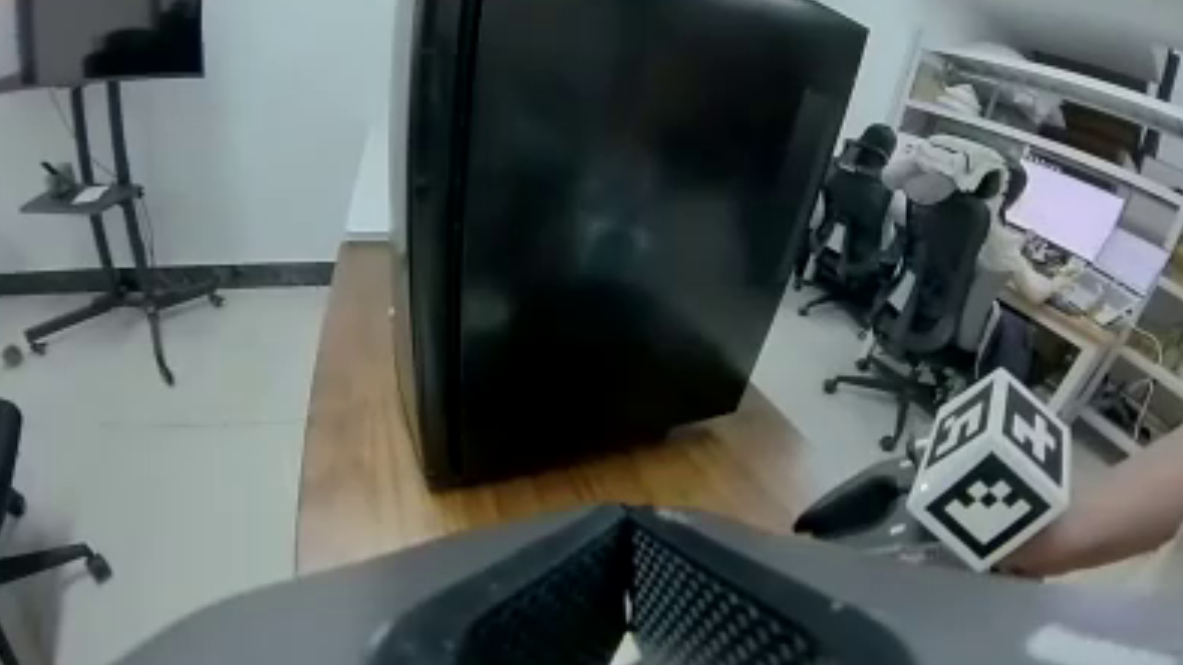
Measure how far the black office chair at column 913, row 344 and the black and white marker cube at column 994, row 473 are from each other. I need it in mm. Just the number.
1696
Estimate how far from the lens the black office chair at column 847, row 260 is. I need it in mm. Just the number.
2404
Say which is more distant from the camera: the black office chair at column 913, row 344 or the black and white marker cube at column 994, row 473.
black office chair
